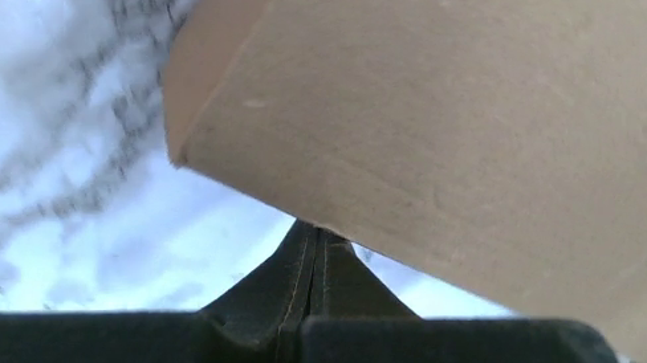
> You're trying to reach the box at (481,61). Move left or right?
right
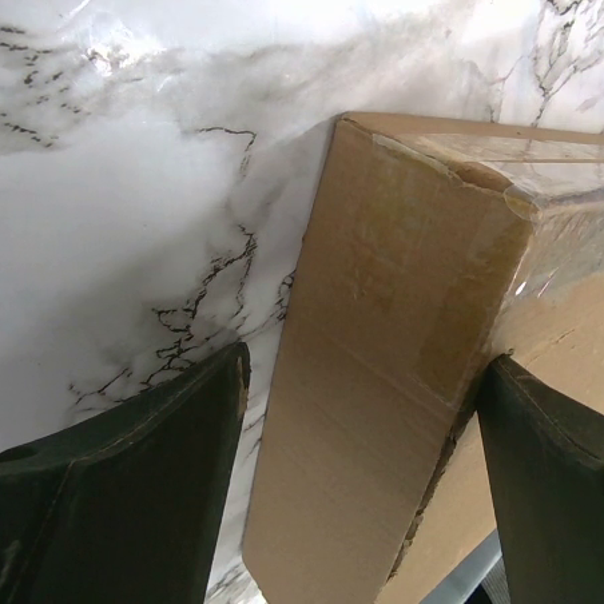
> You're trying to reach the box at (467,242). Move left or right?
right
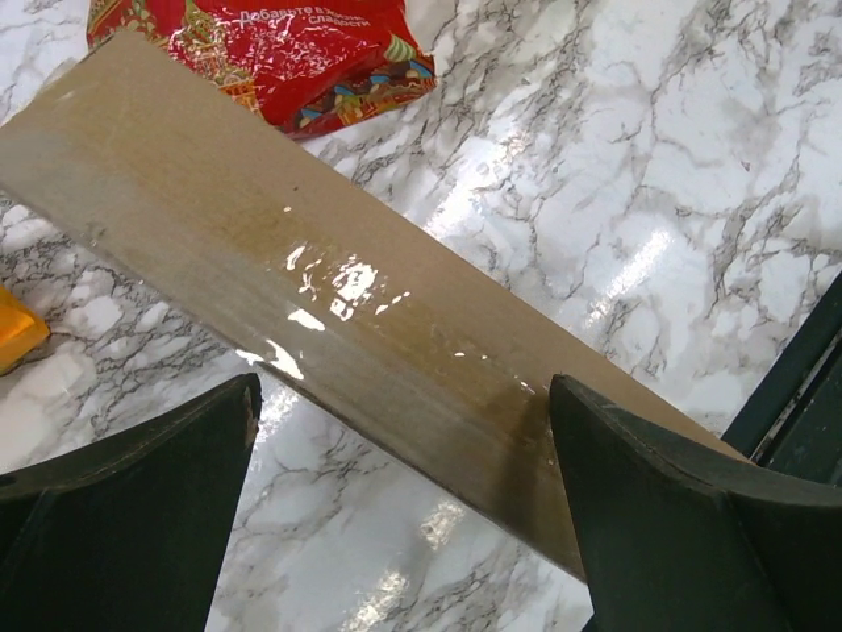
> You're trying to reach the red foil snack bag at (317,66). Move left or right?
left
